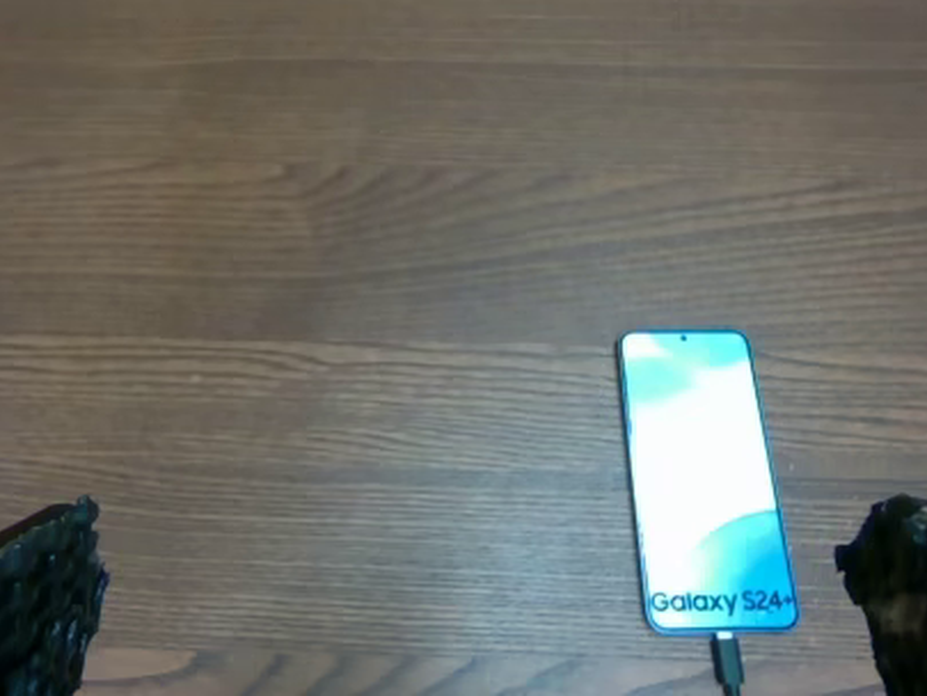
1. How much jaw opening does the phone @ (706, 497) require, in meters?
0.076 meters.
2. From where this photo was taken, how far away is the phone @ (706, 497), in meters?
0.388 meters.
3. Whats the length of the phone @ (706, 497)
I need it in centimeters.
15.6 centimeters.
